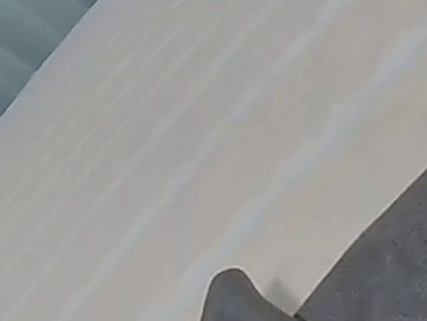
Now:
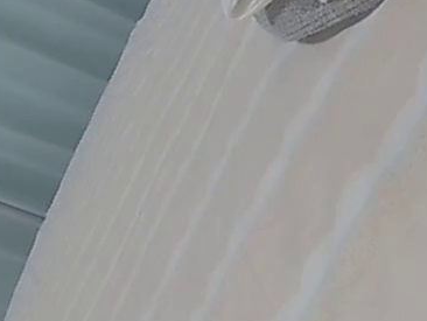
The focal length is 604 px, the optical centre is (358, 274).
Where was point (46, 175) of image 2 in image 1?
[6, 87]
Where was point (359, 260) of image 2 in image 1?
[399, 99]
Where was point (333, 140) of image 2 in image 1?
[378, 13]
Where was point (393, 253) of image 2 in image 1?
out of view
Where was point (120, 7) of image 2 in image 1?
out of view
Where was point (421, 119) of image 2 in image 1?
out of view
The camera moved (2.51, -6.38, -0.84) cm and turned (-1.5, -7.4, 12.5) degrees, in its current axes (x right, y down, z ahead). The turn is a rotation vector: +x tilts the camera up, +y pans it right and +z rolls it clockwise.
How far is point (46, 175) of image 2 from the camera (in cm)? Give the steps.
Same point in image 1: (6, 87)
Lens distortion: too large to triangulate
Estimated depth ≈ 150.1 cm
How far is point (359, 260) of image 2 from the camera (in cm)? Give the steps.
Same point in image 1: (399, 99)
Lens distortion: small
Without the rotation = (399, 99) rotated by (1.5, 7.4, -12.5) degrees = (437, 66)
Disparity in y = 66 - 260 = -194 px
Pixels from centre = 66 - 274 = -208 px
Depth = (focal length × move down - pixels from centre × move ahead) / disparity = (604 × (-6.38) - (-208) × (-0.84)) / (-194) = (-3853.52 - 174.72) / (-194) = -4028.24 / (-194) = 20.8 cm
